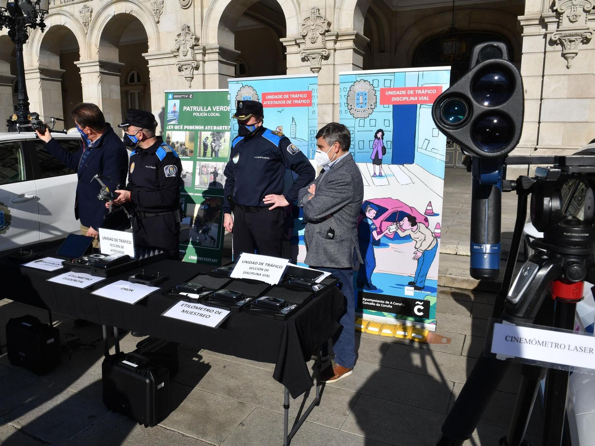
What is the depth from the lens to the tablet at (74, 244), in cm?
330.3
